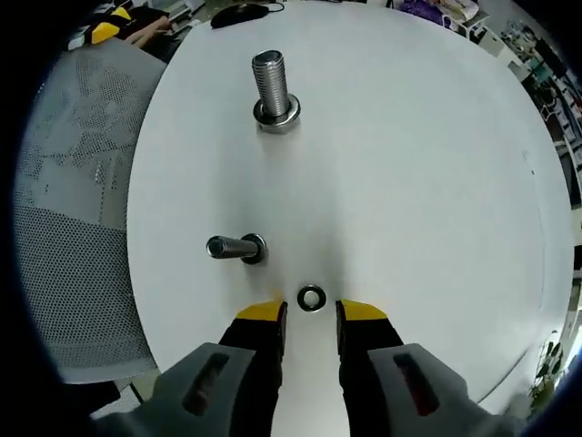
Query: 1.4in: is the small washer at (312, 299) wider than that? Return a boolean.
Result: false
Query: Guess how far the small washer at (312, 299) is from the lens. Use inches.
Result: 5
